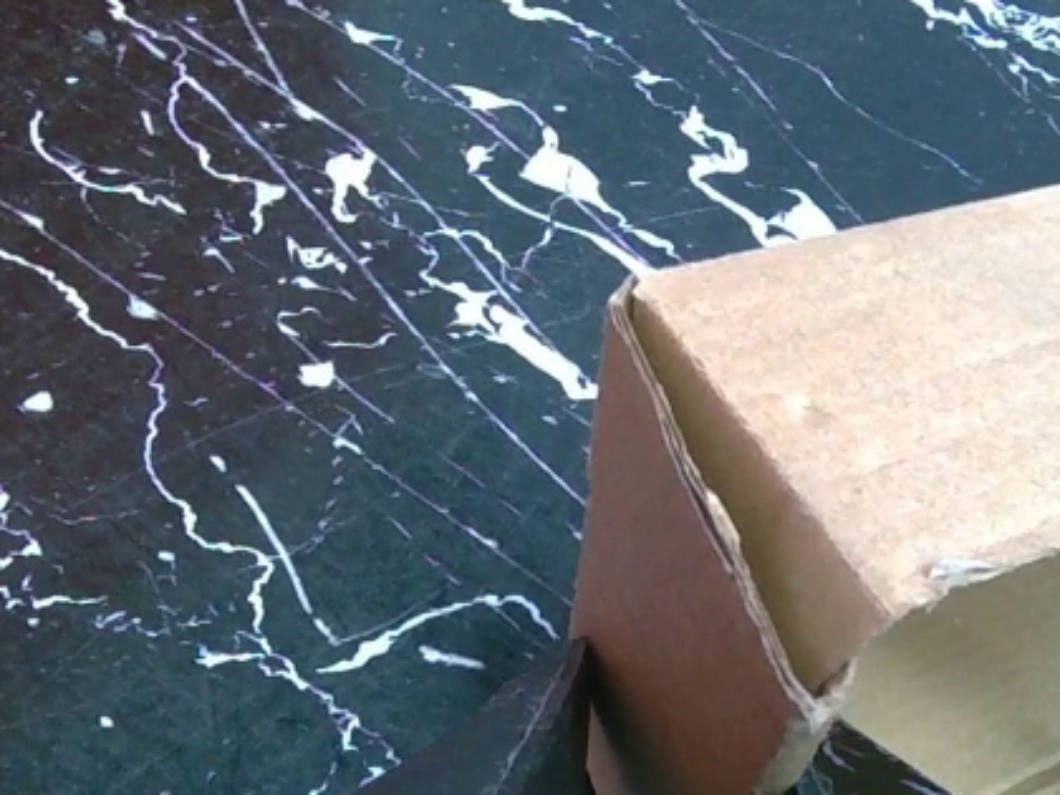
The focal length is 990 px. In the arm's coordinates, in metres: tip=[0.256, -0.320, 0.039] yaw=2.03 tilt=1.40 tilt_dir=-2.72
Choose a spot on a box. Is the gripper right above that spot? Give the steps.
Box: pixel (1033, 485)
Spot straight below the gripper: (662, 671)
Gap right in the picture ≈ 0.021 m
Gap up in the picture ≈ -0.008 m (measured in the arm's xy plane; from this camera angle, the point appears above the landing spot)
Picture right, in the arm's axes = (cos(yaw), sin(yaw)) = (cos(2.03), sin(2.03)) = (-0.443, 0.896)
Picture up, in the arm's axes = (-sin(yaw), cos(yaw)) = (-0.896, -0.443)
Move = gap right * picture right + gap up * picture up = 0.021 * (-0.443, 0.896) + (-0.008) * (-0.896, -0.443) = (-0.002, 0.022) m
Target = tip + move = (0.256, -0.320) + (-0.002, 0.022) = (0.254, -0.298) m
Distance to move = sqrt((-0.002)^2 + 0.022^2) = 0.022 m
Lined up (within 0.02 m)? 0.022 >= 0.02, so no
